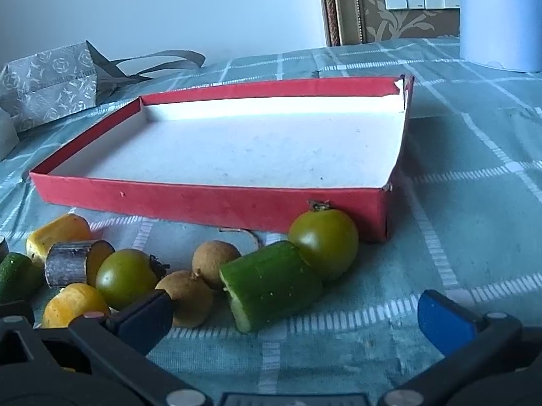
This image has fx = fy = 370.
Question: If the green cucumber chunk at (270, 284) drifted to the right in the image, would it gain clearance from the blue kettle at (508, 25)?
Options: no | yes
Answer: no

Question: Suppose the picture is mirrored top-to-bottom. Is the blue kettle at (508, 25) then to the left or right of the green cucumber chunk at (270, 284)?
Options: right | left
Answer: right

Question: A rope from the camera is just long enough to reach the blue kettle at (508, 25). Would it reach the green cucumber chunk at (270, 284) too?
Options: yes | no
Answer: yes

